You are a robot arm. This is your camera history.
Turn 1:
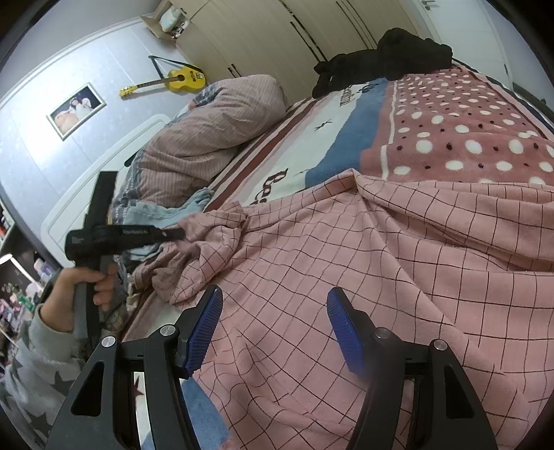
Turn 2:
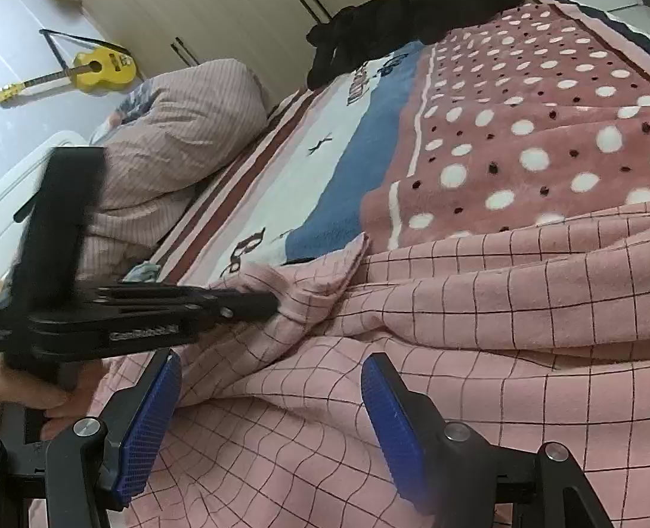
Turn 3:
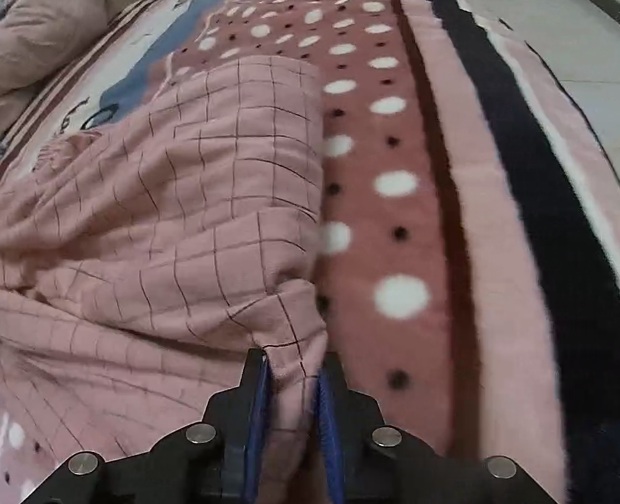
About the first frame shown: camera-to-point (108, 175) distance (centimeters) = 21
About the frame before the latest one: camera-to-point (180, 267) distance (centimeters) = 52
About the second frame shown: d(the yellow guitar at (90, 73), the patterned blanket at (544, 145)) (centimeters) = 240
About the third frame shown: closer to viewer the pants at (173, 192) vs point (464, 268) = point (464, 268)
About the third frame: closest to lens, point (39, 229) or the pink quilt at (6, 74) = point (39, 229)
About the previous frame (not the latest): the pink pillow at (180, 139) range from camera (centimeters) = 75
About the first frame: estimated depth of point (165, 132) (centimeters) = 61
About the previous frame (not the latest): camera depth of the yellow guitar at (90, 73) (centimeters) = 168
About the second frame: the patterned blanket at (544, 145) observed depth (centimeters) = 21
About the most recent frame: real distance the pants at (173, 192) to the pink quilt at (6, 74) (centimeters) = 89
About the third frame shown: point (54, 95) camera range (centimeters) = 60
